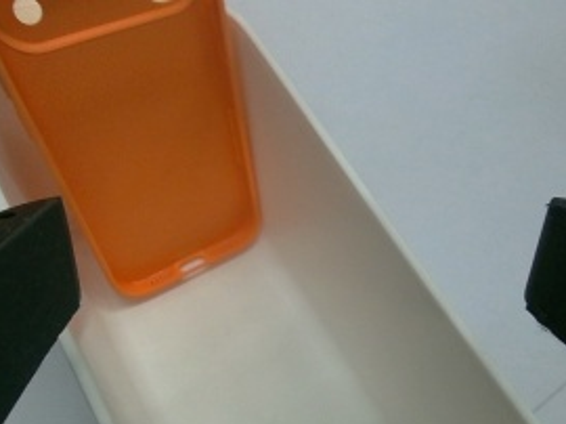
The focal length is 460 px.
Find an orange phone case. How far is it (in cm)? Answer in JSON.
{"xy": [143, 158], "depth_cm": 17.4}
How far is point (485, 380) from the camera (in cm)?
12.5
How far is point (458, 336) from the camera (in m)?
0.127
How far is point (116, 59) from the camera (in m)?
0.150
